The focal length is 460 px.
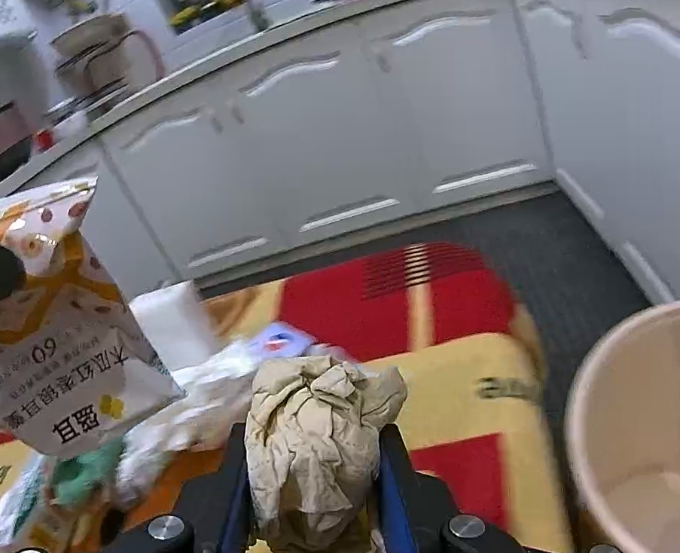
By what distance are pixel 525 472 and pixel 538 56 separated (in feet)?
4.041

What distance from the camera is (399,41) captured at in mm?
1196

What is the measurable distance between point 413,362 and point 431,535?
24.4 centimetres

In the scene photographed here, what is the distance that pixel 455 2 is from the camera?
111.7 cm

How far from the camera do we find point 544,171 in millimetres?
1368

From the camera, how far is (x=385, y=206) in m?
1.491

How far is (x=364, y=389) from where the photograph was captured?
0.344 feet

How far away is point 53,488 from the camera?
0.797ft

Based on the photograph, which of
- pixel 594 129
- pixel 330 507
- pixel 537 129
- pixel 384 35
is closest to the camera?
pixel 330 507

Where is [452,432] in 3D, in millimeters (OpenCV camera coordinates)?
(66, 89, 253)

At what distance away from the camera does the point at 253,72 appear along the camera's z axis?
1264mm

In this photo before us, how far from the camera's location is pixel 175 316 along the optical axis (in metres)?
0.325

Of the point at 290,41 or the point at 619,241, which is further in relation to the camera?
the point at 290,41

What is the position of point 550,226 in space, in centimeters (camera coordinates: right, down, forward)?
(62.5, -15.8, 127.5)

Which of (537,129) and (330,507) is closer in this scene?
(330,507)

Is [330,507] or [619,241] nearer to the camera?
[330,507]

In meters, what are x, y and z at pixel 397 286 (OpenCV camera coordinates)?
(0.049, 0.008, 0.392)

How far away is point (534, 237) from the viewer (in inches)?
49.56

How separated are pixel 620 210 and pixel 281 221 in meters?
1.047

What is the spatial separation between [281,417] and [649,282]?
3.201 ft

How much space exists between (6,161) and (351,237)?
113.7 cm

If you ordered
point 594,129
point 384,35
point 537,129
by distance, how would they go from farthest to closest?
point 537,129 > point 384,35 > point 594,129

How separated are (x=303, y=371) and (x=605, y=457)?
1.375 ft
